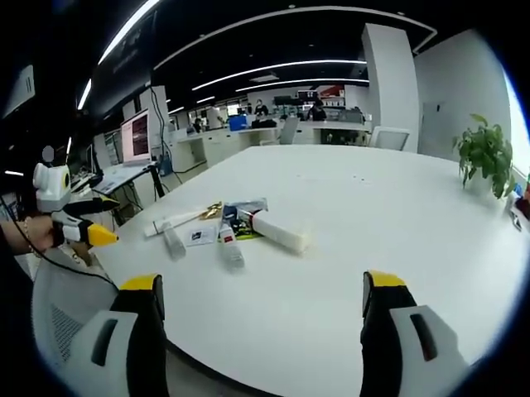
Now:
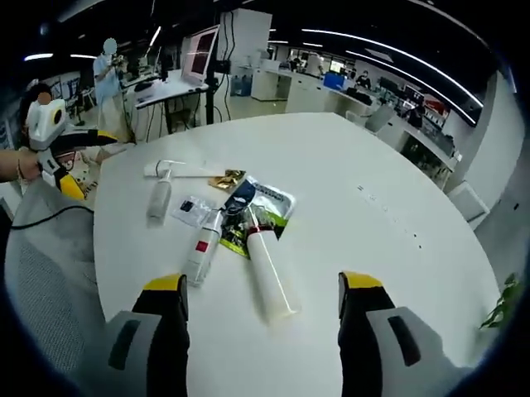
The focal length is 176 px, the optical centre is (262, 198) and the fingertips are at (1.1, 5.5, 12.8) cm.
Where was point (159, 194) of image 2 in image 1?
[172, 235]
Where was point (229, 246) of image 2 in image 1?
[243, 238]
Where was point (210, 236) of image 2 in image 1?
[229, 232]
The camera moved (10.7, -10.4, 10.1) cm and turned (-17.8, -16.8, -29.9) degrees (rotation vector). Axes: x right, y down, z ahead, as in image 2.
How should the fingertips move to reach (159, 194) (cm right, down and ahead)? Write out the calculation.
Match in image 1: (172, 235)
Lens distortion: large, but it mostly cancels out here
Without the rotation = (172, 235) rotated by (17.8, 16.8, 29.9) degrees = (235, 148)
Shift in x = 235 - 159 = 76 px
Pixels from centre = 235 - 262 = -27 px
Depth = (focal length * move right - pixels from centre * move ahead) / shift = (176 * 10.7 - (-27) * 10.1) / 76 = (1883.2 - (-272.7)) / 76 = 2155.9 / 76 = 28.4 cm
Right of the camera: about -19.1 cm
Down from the camera: about -0.7 cm
Offset = (right, down, depth) - fingertips = (-19.1, -0.7, 28.4) - (1.1, 5.5, 12.8) = (-20.2, -6.2, 15.6) cm
Between the fingers? no
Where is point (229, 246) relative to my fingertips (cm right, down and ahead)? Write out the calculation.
Match in image 1: (243, 238)
Lens distortion: small
Without the rotation = (243, 238) rotated by (17.8, 16.8, 29.9) degrees = (290, 183)
Shift in y = 183 - 246 = -63 px
Pixels from centre = 183 - 198 = -15 px
Depth = (focal length * move down - pixels from centre * move ahead) / shift = (176 * (-10.4) - (-15) * 10.1) / (-63) = (-1830.4 - (-151.5)) / (-63) = -1678.9 / (-63) = 26.6 cm
Right of the camera: about -5.2 cm
Down from the camera: about 7.6 cm
Offset = (right, down, depth) - fingertips = (-5.2, 7.6, 26.6) - (1.1, 5.5, 12.8) = (-6.3, 2.1, 13.8) cm
Between the fingers? no
